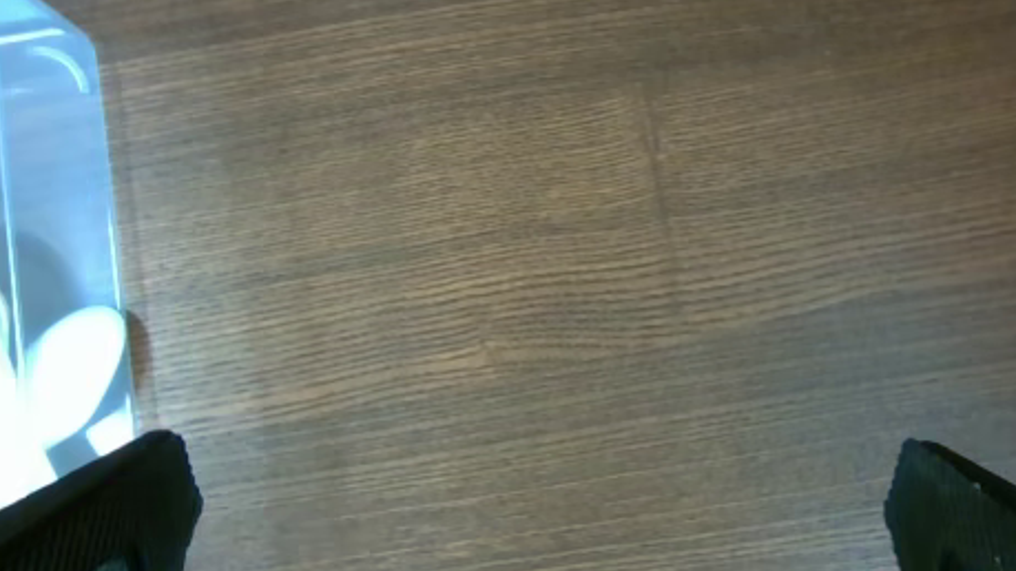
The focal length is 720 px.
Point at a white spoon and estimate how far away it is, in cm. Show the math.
Location: (76, 353)
Endpoints: (28, 352), (106, 391)
Size in pixels = √((106 - 28)² + (391 - 352)²) = 87 px
Actual size ≈ 3.0 cm
Distance = focal length · actual size / size in pixels = 720 · 3.0 / 87 = 24.8 cm
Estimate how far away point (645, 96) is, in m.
0.286
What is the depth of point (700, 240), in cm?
27.6
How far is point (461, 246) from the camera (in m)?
0.275
